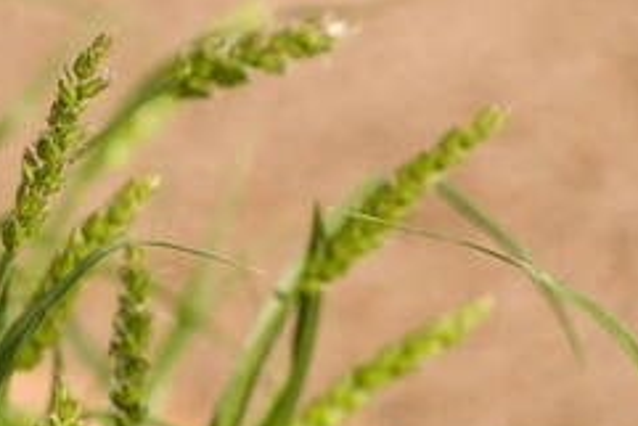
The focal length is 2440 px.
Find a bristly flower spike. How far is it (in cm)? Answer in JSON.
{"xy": [54, 144], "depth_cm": 43.2}
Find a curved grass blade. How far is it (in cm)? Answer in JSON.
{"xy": [602, 321], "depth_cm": 50.4}
